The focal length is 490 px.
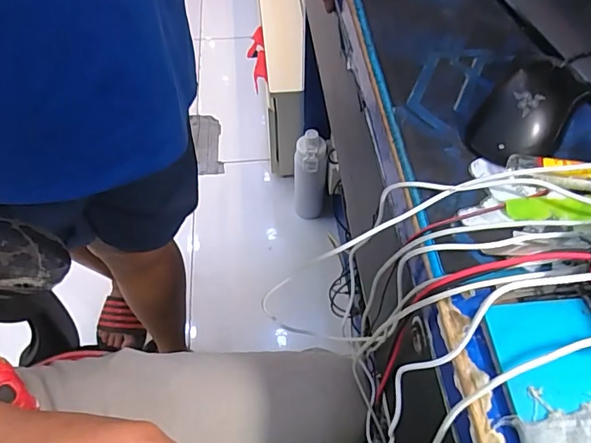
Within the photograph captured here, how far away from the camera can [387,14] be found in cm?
49.7

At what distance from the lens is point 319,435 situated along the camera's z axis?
0.498 m

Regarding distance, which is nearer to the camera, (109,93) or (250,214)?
(109,93)

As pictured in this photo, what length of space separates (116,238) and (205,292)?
0.549 metres

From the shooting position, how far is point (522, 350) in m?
0.289

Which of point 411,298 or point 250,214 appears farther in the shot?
point 250,214

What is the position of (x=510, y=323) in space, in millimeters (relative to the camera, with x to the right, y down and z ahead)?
(132, 62, 297)

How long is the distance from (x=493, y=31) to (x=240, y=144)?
1559 millimetres

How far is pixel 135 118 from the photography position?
535mm

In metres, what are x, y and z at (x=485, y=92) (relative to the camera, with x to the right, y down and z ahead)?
(0.167, -0.114, 0.427)

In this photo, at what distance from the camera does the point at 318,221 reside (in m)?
1.314

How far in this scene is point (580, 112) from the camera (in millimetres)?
408

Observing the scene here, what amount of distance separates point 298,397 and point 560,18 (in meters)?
0.453

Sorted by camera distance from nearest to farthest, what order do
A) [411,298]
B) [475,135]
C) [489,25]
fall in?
1. [411,298]
2. [475,135]
3. [489,25]

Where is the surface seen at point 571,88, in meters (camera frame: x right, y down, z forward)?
(0.237, -0.115, 0.417)

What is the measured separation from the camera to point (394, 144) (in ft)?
1.316

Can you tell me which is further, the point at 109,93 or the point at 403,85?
the point at 109,93

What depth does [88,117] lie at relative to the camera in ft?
1.640

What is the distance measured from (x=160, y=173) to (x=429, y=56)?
1.080 ft

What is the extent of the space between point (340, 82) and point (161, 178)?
1.914 feet

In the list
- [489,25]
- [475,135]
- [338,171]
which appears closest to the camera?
[475,135]

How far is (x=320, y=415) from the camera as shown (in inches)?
19.82

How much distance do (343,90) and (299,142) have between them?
0.175 m
